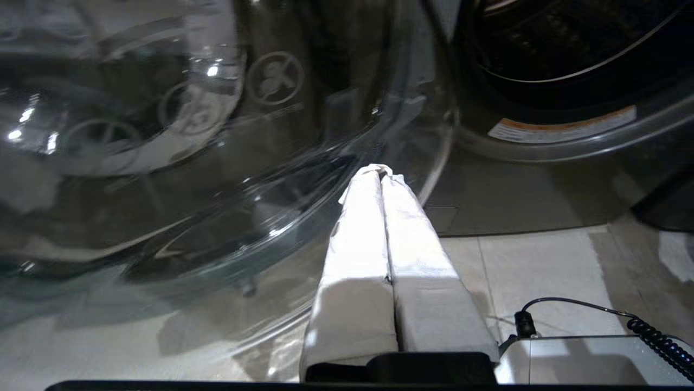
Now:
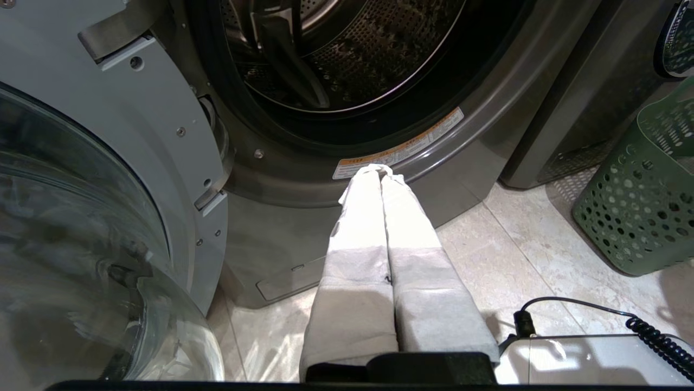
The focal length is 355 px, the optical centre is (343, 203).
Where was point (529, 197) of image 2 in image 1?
[664, 239]
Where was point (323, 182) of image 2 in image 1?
[479, 134]
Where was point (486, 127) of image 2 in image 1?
[655, 136]
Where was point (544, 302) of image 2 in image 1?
hidden
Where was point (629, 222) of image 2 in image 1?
out of view
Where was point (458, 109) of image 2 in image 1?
[633, 109]
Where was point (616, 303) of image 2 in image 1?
out of view
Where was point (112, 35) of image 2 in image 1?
out of view
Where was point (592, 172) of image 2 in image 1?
out of view
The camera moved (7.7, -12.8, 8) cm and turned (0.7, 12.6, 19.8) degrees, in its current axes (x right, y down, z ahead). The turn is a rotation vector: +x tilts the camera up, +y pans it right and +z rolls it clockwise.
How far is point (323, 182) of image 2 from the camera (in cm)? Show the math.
Same point in image 1: (479, 134)
Lens distortion: small
Corrected for the turn = (479, 134) rotated by (-0.7, -12.6, -19.8) degrees = (368, 115)
Shift in y = 115 - 182 = -67 px
Pixels from centre = 115 - 203 = -88 px
Depth = (focal length * move down - pixels from centre * move ahead) / shift = (355 * (-12.8) - (-88) * 8) / (-67) = (-4544 - (-704)) / (-67) = -3840 / (-67) = 57.3 cm
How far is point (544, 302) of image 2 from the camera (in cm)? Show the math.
Same point in image 1: hidden, so can't triangulate
Depth ~ 79.1 cm
